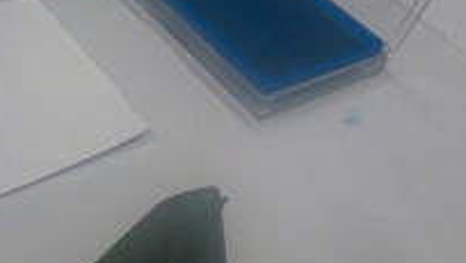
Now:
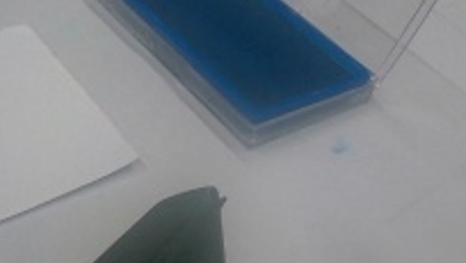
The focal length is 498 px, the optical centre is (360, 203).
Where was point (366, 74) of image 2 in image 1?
[379, 44]
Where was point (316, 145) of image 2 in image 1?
[327, 116]
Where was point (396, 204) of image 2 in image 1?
[409, 176]
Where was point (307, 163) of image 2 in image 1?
[318, 134]
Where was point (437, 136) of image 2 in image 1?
[451, 107]
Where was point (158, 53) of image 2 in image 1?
[167, 24]
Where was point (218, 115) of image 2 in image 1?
[228, 86]
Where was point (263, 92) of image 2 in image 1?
[274, 62]
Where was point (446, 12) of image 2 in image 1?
out of view
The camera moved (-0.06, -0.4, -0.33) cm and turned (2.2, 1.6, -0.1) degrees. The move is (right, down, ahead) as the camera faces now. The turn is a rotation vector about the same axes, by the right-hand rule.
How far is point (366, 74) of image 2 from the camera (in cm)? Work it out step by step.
Same point in image 1: (379, 44)
Lens distortion: small
With the camera's turn undone = (379, 44) rotated by (-2.2, -1.6, 0.1) degrees = (365, 65)
Shift in y = 65 - 74 = -9 px, too small to triangulate
Depth by eye ≈ 27.1 cm
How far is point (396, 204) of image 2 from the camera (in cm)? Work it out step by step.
Same point in image 1: (409, 176)
Lens distortion: small
With the camera's turn undone = (409, 176) rotated by (-2.2, -1.6, 0.1) degrees = (395, 195)
Shift in y = 195 - 204 = -9 px, too small to triangulate
Depth by eye ≈ 23.5 cm
